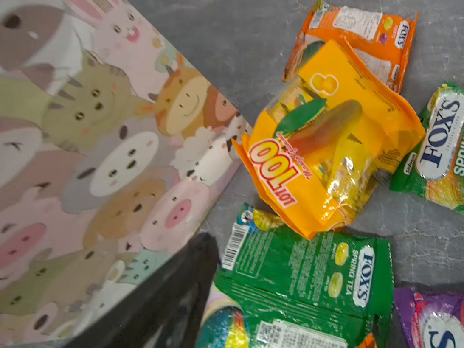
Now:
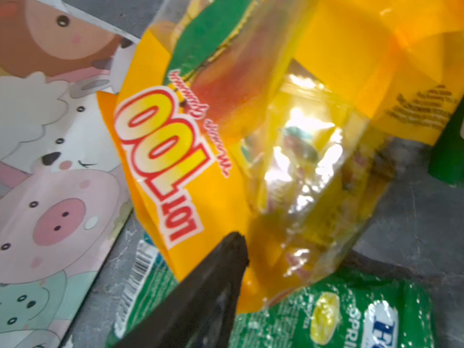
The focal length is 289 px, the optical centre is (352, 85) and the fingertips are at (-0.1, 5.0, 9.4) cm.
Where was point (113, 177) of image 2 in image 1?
[209, 189]
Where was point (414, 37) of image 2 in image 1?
[390, 131]
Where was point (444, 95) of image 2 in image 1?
[397, 153]
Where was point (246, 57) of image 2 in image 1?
[321, 130]
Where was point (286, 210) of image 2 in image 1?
[339, 194]
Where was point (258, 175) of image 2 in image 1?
[327, 179]
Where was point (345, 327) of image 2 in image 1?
[351, 258]
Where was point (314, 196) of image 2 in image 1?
[350, 189]
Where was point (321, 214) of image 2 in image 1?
[352, 197]
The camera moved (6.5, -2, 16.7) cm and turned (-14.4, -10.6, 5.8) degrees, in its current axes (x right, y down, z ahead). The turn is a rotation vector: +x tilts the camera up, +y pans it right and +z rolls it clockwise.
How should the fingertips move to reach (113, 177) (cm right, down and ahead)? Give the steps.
Same point in image 1: (209, 189)
Lens distortion: small
Without the rotation = (209, 189) rotated by (14.4, 10.6, -5.8) degrees = (283, 118)
Shift in x = 283 − 113 = 170 px
Pixels from centre = 283 − 352 = -69 px
Depth = (focal length × move right − pixels from centre × move ahead) / shift = (289 × 6.5 − (-69) × 16.7) / 170 = (1878.5 − (-1152.3)) / 170 = 3030.8 / 170 = 17.8 cm
Right of the camera ≈ -14.8 cm
Down from the camera ≈ 5.4 cm
Offset = (right, down, depth) − fingertips = (-14.8, 5.4, 17.8) − (-0.1, 5.0, 9.4) = (-14.7, 0.4, 8.4) cm
If I closed now, would that point be between the fingertips? no
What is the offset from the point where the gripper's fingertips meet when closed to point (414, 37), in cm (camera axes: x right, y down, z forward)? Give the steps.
Same point in image 1: (390, 131)
Lens distortion: small
Without the rotation = (390, 131) rotated by (14.4, 10.6, -5.8) degrees = (447, 51)
Shift in x = 447 − 414 = 33 px
Pixels from centre = 447 − 352 = 95 px
Depth = (focal length × move right − pixels from centre × move ahead) / shift = (289 × 6.5 − 95 × 16.7) / 33 = (1878.5 − 1586.5) / 33 = 292 / 33 = 8.8 cm
Right of the camera = (x − centre x) × depth / focal length = (414 − 352) × 8.8 / 289 = 1.9 cm
Down from the camera = (y − centre y) × depth / focal length = (37 − 85) × 8.8 / 289 = -1.5 cm
Offset = (right, down, depth) − fingertips = (1.9, -1.5, 8.8) − (-0.1, 5.0, 9.4) = (2.0, -6.5, -0.6) cm
If I closed now, would that point be between the fingertips? no
